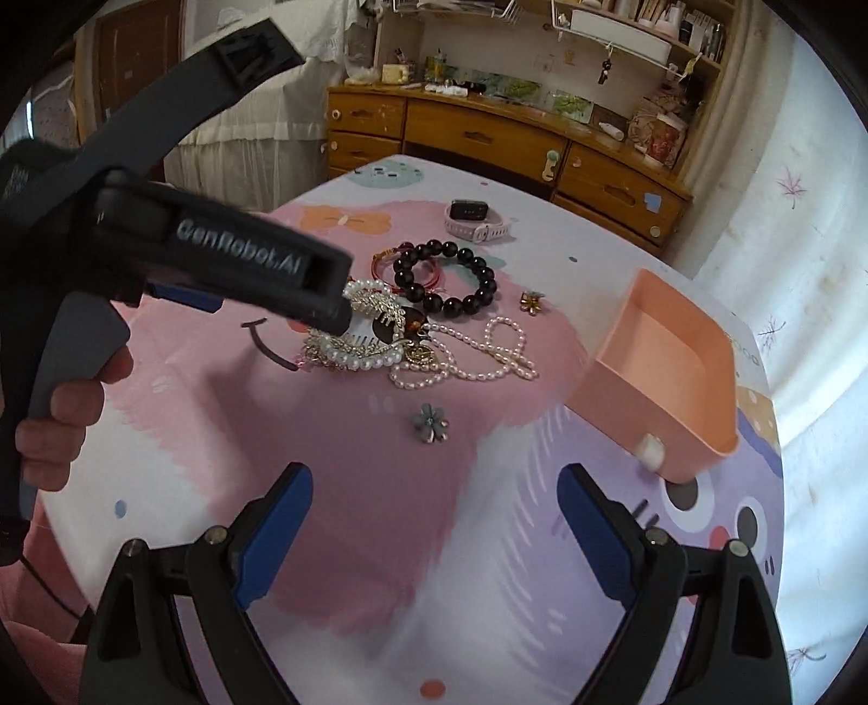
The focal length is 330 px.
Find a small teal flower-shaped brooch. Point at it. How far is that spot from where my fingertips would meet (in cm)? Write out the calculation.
Where the fingertips would meet: at (438, 465), depth ~ 12.9 cm
Small teal flower-shaped brooch: at (429, 424), depth ~ 19.5 cm
Ahead = object depth - fingertip depth = 19.5 - 12.9 = 6.6 cm
Right of the fingertips ~ -0.5 cm
Down from the fingertips ~ -0.6 cm
Distance = sqrt(ahead**2 + right**2 + down**2) = sqrt(6.6**2 + (-0.5)**2 + (-0.6)**2) = 6.6 cm
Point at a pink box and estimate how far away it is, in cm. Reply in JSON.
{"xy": [661, 375], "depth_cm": 24.7}
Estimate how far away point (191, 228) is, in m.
0.06
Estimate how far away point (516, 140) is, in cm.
70.5
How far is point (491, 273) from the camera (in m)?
0.27
